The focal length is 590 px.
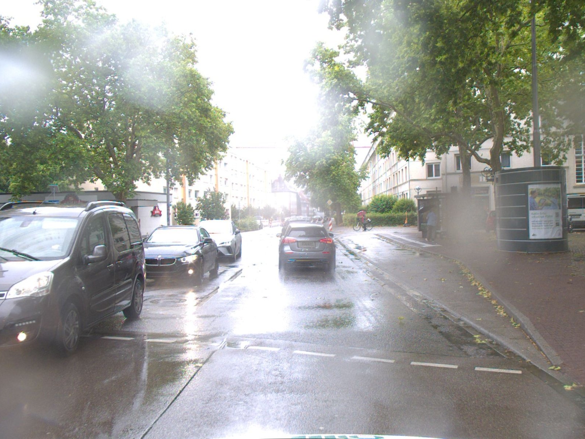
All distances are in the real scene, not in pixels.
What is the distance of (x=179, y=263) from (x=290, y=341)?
24.0ft

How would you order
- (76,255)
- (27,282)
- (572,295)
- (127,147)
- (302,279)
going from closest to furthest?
1. (27,282)
2. (76,255)
3. (572,295)
4. (302,279)
5. (127,147)

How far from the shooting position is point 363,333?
7.94m

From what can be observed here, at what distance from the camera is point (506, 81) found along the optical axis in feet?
89.6

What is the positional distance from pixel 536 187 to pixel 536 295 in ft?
33.8

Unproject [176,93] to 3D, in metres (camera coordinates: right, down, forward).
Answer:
(-8.76, -9.05, 44.53)

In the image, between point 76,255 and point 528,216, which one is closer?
point 76,255

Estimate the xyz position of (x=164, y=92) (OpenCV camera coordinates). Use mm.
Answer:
(-8925, -8462, 41305)

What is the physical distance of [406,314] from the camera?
9.53 metres

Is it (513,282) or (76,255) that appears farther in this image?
(513,282)

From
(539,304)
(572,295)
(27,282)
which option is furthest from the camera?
(572,295)

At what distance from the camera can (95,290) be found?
764cm

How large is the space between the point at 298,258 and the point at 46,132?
38.5 metres

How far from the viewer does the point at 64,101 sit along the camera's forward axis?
45620 millimetres

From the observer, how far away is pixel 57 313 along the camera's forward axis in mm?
6539

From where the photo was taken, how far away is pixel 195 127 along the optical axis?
4455 centimetres

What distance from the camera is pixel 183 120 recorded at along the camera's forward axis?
4167cm

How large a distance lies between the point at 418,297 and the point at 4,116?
35.6 metres

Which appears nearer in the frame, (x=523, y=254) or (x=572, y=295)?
(x=572, y=295)

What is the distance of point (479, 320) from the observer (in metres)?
8.68

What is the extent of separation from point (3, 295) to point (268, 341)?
3.02m

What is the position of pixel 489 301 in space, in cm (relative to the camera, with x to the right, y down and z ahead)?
(356, 141, 1059)

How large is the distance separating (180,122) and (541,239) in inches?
1126
